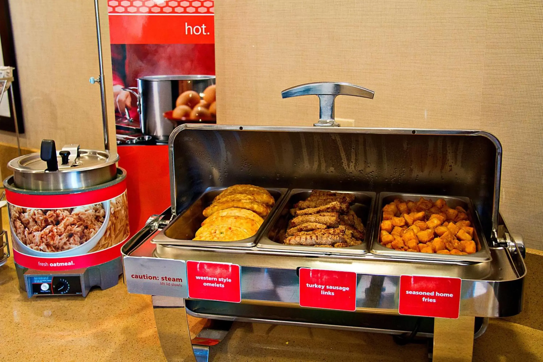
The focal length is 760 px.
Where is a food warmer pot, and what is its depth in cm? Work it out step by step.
Location: (67, 220)
Edge pixels: (67, 145), (68, 294)
Size in pixels = √((68 − 67)² + (294 − 145)²) = 149 px
Actual size ≈ 36.3 cm
Distance from the camera = focal length × actual size / size in pixels = 760 × 36.3 / 149 = 185.2 cm
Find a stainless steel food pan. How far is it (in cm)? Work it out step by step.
Location: (196, 218)
Edge pixels: (153, 237), (286, 193)
Size in pixels = √((286 − 153)² + (237 − 193)²) = 140 px
Actual size ≈ 28.9 cm
Distance from the camera = focal length × actual size / size in pixels = 760 × 28.9 / 140 = 156.9 cm
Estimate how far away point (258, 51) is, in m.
2.02
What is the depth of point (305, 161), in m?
1.68
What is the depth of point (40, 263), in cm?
183.0
